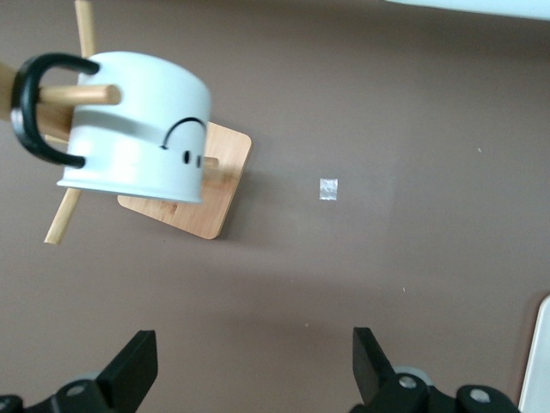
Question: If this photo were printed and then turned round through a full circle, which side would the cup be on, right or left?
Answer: left

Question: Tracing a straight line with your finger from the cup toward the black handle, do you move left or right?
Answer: left

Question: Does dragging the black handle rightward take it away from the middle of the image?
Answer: no

